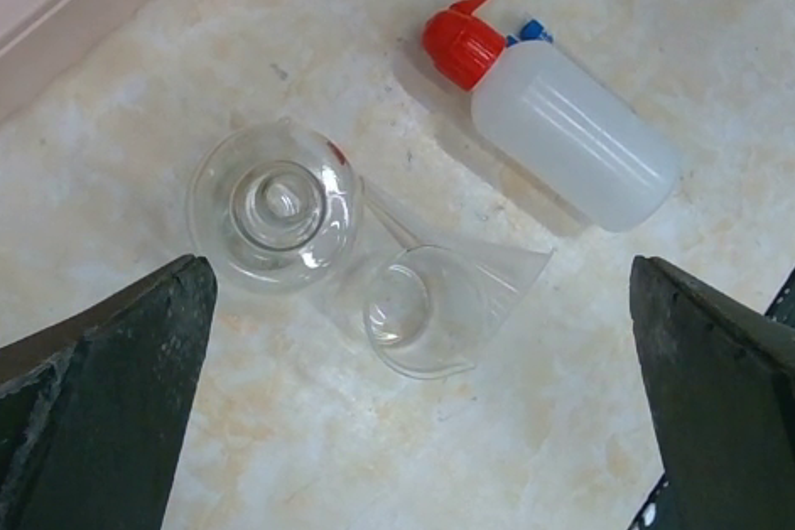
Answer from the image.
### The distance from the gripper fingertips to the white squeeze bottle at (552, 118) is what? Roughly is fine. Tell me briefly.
About 0.23m straight-line.

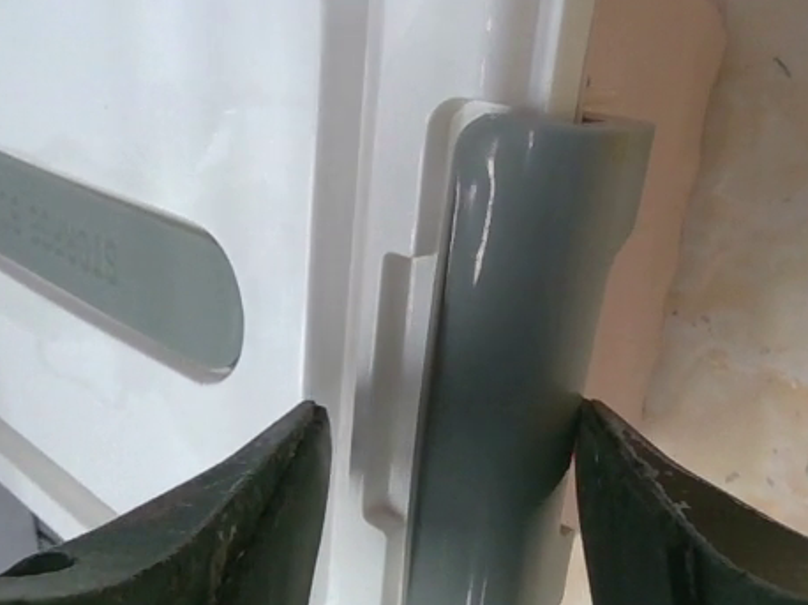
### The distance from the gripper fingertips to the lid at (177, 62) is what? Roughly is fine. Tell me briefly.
About 0.09m straight-line.

